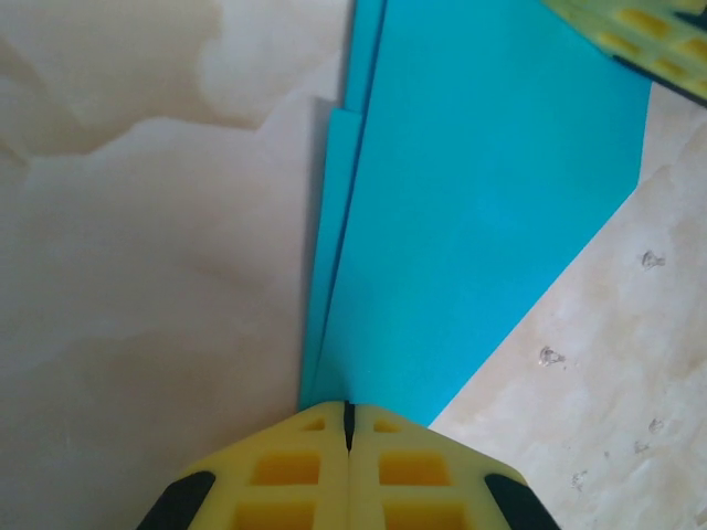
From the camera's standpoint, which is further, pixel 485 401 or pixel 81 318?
pixel 485 401

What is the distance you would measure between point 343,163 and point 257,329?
35 mm

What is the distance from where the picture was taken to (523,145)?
0.10m

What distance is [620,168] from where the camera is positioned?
0.12 meters

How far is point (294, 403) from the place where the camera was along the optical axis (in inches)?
3.53

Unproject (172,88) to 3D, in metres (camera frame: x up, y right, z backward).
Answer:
(0.028, -0.027, -0.068)

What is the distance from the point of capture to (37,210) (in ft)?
0.20

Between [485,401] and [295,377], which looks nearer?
[295,377]

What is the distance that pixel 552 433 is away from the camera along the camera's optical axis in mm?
136

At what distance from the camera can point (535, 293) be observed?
0.387 ft

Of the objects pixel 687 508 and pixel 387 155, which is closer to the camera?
pixel 387 155

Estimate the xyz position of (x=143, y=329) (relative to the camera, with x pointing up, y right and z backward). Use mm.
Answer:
(-10, -34, -73)

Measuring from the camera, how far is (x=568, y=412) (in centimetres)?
13.8

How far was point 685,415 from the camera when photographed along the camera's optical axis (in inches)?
7.09

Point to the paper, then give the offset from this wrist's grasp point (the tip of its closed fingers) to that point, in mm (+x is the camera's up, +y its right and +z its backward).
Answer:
(475,199), offset (50, 29, -6)

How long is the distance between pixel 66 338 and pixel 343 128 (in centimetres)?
5.9

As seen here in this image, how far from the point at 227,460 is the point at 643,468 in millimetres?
179
